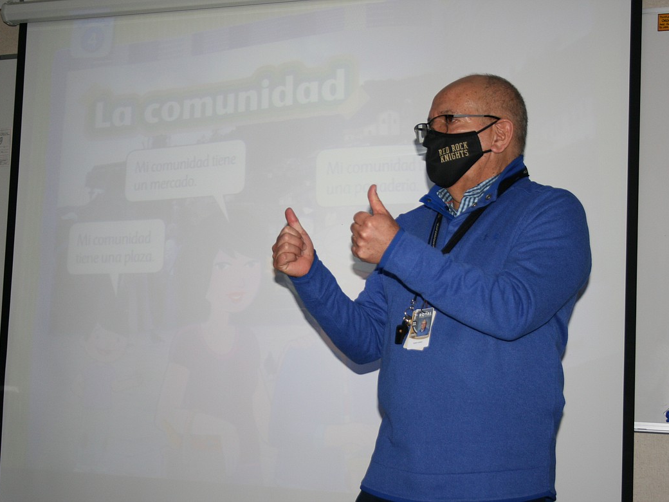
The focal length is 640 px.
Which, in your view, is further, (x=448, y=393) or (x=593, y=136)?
(x=593, y=136)

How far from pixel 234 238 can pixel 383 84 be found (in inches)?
34.6

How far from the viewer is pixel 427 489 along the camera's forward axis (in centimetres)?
134

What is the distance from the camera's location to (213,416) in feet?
8.44

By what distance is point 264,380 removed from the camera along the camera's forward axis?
2.54 meters

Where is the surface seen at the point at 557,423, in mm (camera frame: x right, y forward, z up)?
(515, 1466, -399)

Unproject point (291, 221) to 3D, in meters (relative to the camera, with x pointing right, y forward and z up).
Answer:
(-0.11, 1.67, 0.08)

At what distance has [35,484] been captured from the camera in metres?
2.76

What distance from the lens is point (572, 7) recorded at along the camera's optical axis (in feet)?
7.95

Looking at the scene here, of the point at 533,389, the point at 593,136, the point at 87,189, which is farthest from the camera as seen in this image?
the point at 87,189

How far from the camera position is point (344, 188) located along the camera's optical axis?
2.57 metres

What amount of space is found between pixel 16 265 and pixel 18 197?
311mm

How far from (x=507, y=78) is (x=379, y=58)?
1.69ft

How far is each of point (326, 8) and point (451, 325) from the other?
1.74m

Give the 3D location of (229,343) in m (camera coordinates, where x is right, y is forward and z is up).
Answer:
(-0.43, 2.60, -0.38)

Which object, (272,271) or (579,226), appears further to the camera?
(272,271)

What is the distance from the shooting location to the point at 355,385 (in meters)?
2.49

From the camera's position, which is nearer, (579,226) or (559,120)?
(579,226)

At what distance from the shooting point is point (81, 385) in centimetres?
275

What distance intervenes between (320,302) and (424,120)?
121 centimetres

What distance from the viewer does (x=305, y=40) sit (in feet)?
8.82

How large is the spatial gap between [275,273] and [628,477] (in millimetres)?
1497

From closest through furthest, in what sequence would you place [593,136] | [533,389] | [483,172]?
[533,389]
[483,172]
[593,136]
